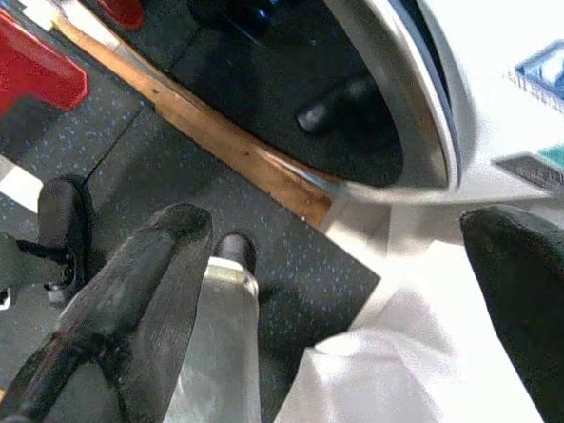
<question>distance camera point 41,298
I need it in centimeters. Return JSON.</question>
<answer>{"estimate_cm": 61.7}</answer>
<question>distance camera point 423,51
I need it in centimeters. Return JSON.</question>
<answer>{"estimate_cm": 15.9}</answer>
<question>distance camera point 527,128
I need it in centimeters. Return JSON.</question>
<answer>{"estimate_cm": 19.2}</answer>
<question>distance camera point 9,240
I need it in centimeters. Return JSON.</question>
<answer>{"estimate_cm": 42.6}</answer>
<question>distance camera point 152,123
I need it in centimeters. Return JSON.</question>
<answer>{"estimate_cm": 61.8}</answer>
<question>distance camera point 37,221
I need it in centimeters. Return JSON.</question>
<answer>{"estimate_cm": 60.5}</answer>
